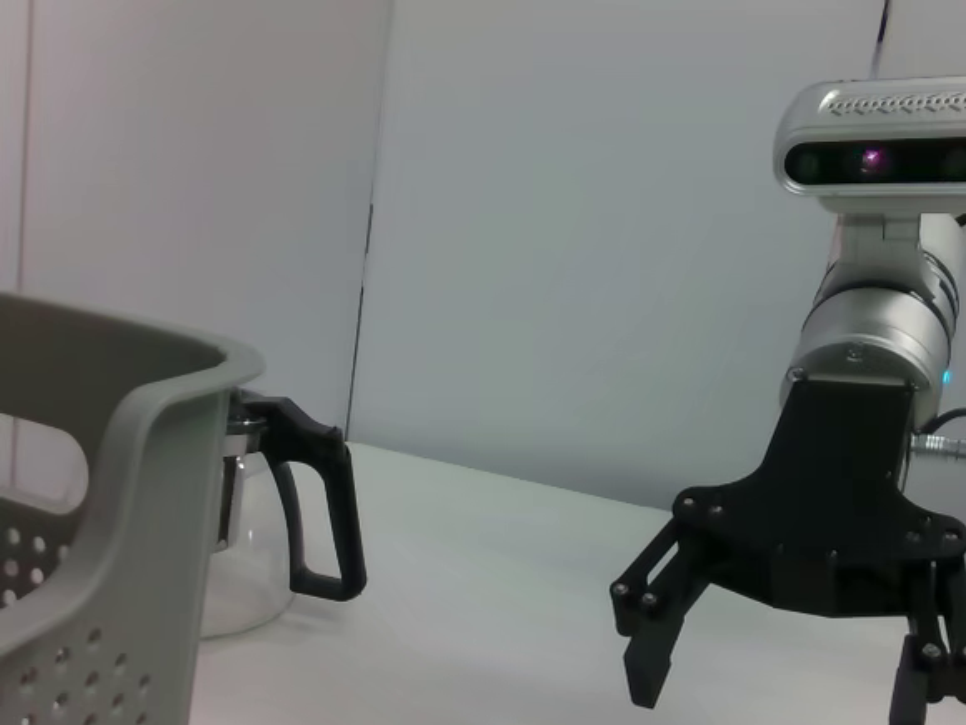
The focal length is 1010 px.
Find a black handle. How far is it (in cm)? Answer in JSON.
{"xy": [293, 437], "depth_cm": 51.5}
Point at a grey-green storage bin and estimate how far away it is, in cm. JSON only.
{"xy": [102, 579], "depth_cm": 20.3}
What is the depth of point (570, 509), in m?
0.811
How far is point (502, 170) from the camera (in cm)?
86.4
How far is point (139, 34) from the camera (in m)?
0.574
